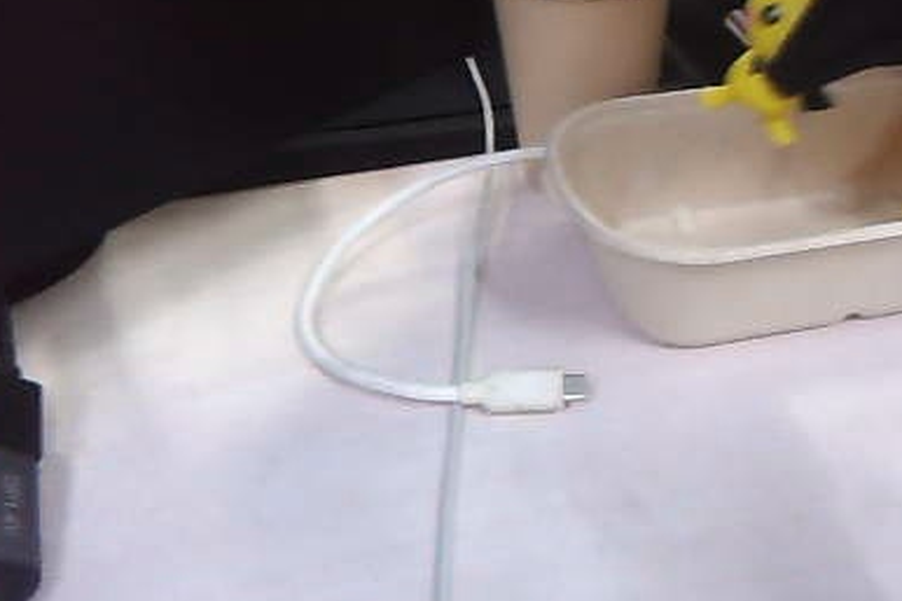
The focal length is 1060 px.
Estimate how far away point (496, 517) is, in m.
0.290
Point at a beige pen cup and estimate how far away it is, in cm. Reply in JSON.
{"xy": [578, 45], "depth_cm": 39.1}
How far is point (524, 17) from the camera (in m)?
0.390
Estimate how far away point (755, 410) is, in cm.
32.5
